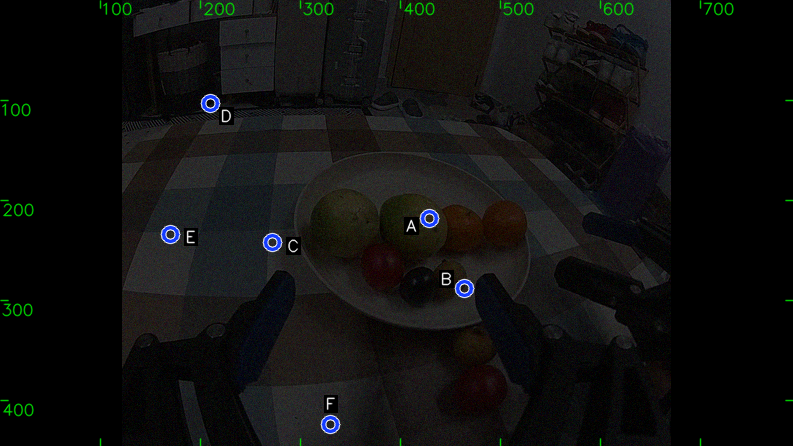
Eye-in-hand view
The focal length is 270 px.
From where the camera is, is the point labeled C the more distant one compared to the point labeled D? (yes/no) no
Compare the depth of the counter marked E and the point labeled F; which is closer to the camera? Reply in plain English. I'd say the point labeled F.
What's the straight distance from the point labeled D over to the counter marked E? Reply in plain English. The distance is about 74.4 inches.
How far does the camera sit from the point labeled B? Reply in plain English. Estimated at 9.3 inches.
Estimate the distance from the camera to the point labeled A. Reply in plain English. About 8.5 inches.
